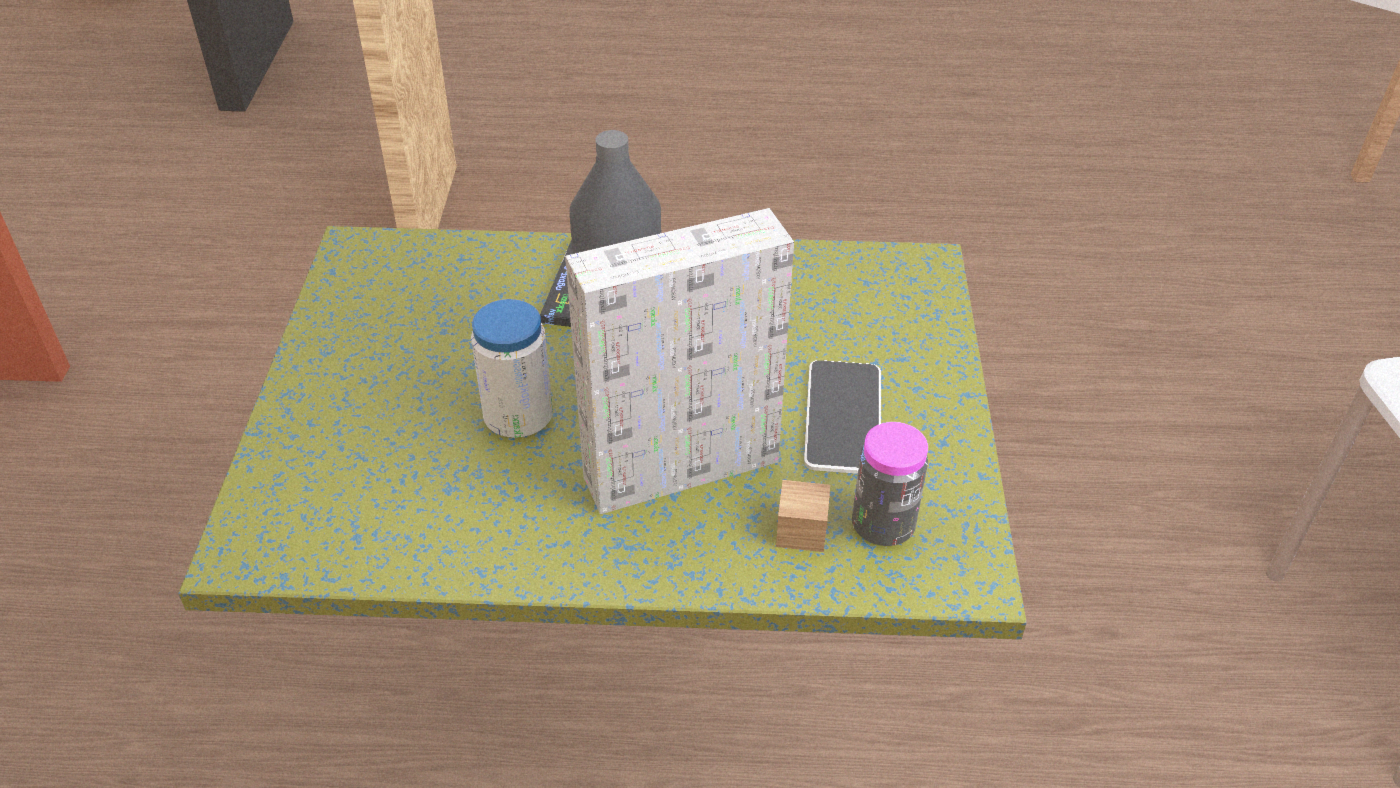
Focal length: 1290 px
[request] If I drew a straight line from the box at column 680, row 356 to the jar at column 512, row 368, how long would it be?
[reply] 20 cm
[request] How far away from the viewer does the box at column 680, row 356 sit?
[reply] 117 cm
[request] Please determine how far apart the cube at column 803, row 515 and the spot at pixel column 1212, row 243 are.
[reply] 192 cm
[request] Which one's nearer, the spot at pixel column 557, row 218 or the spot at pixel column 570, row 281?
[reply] the spot at pixel column 570, row 281
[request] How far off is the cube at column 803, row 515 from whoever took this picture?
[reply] 121 cm
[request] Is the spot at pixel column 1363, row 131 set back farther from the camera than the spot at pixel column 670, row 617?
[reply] yes
